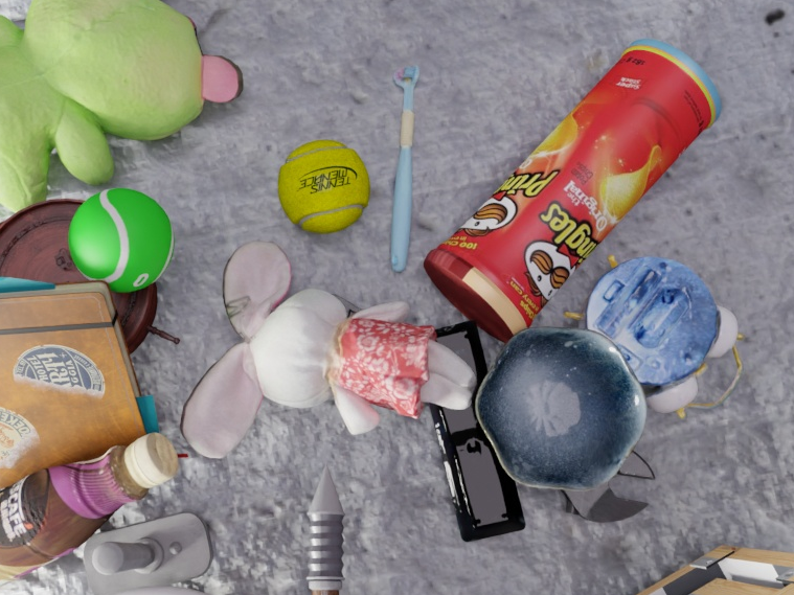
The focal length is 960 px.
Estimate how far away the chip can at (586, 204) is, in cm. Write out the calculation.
Edges: (699, 65), (460, 311)
Real size parallel to the image plane ≈ 23.8 cm
Apparent size = √((699 - 460)² + (311 - 65)²) = 343 px
Distance = focal length · real size / apparent size = 960 · 23.8 / 343 = 66.6 cm
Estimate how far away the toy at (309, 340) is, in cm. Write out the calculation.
Edges: (194, 388), (474, 386)
Real size parallel to the image plane ≈ 18.9 cm
Apparent size = √((474 - 194)² + (388 - 386)²) = 280 px
Distance = focal length · real size / apparent size = 960 · 18.9 / 280 = 64.8 cm
